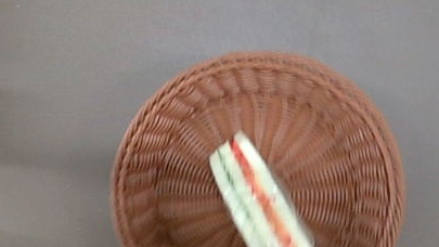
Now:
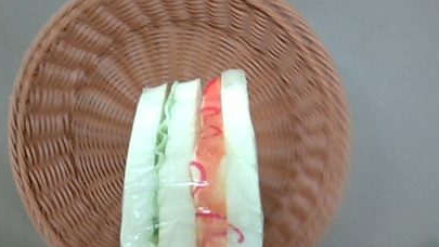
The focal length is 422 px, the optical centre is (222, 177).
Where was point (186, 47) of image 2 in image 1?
[231, 116]
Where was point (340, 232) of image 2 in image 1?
[410, 213]
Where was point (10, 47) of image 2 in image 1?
[87, 170]
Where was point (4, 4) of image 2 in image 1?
[70, 138]
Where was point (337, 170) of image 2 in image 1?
[395, 171]
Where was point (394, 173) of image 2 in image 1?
[436, 149]
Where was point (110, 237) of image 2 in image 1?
out of view
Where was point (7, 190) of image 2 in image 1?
out of view
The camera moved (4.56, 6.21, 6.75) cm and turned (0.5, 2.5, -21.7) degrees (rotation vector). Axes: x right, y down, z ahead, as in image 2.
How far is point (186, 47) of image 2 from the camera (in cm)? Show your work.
Match in image 1: (231, 116)
Lens distortion: small
Without the rotation = (231, 116) rotated by (-0.5, -2.5, 21.7) degrees = (234, 124)
Shift in y = 124 - 47 = 77 px
Pixels from centre = 124 - 177 = -53 px
Depth = (focal length * move down - pixels from centre * move ahead) / shift = (422 * 6.21 - (-53) * 6.75) / 77 = (2620.62 - (-357.75)) / 77 = 2978.37 / 77 = 38.7 cm
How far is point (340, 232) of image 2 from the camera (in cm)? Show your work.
Match in image 1: (410, 213)
Lens distortion: small
Without the rotation = (410, 213) rotated by (-0.5, -2.5, 21.7) degrees = (362, 279)
Shift in y = 279 - 232 = 47 px
Pixels from centre = 279 - 177 = 102 px
Depth = (focal length * move down - pixels from centre * move ahead) / shift = (422 * 6.21 - 102 * 6.75) / 47 = (2620.62 - 688.5) / 47 = 1932.12 / 47 = 41.1 cm
